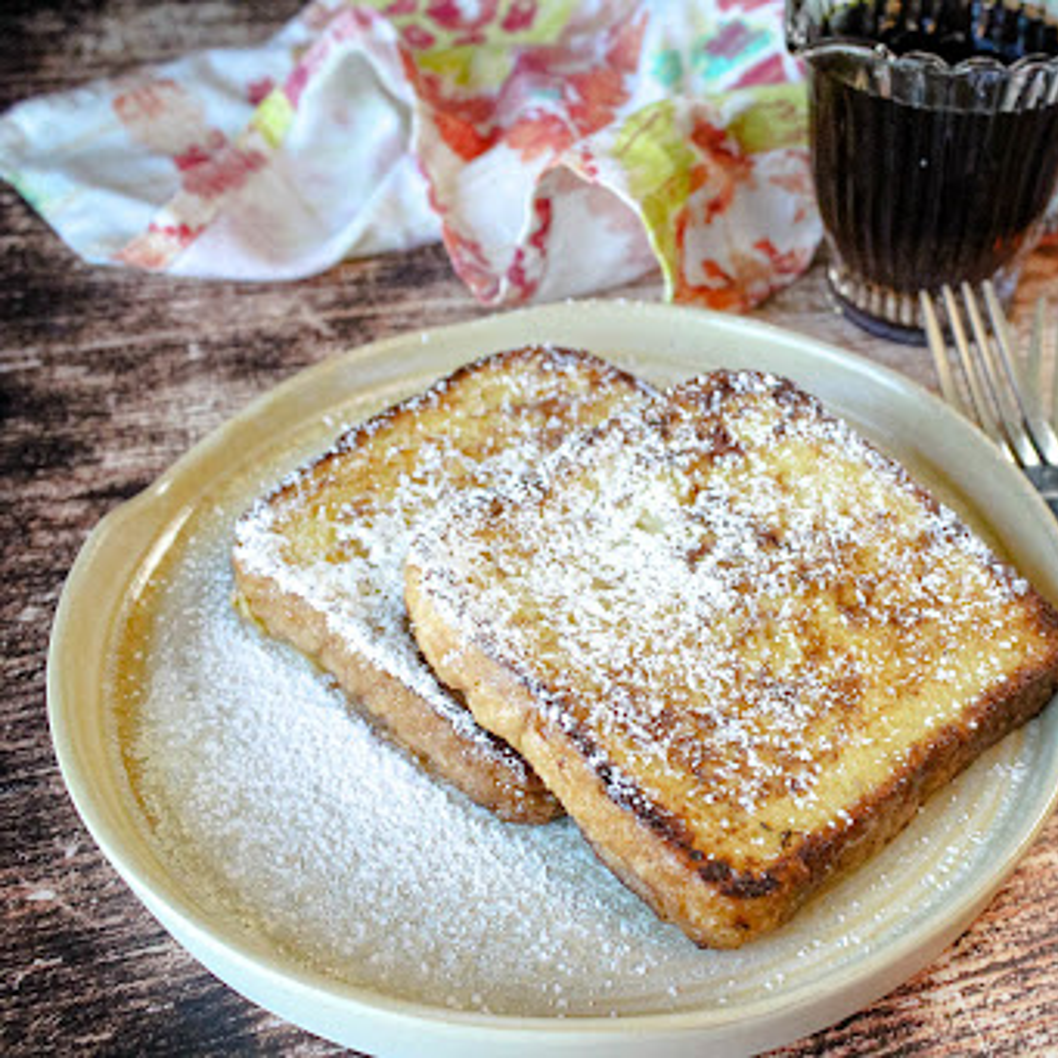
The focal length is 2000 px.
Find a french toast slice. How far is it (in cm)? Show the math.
Location: (730, 646)
Opposite edges: (407, 572), (1034, 708)
Size in the image = sqrt((1034 - 407)^2 + (708 - 572)^2) = 642 px
True size: about 13.3 cm
Depth = focal length * true size / size in the image = 2000 * 13.3 / 642 = 41.4 cm
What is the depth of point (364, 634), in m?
0.41
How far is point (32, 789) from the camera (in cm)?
42.0
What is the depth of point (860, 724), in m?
0.41
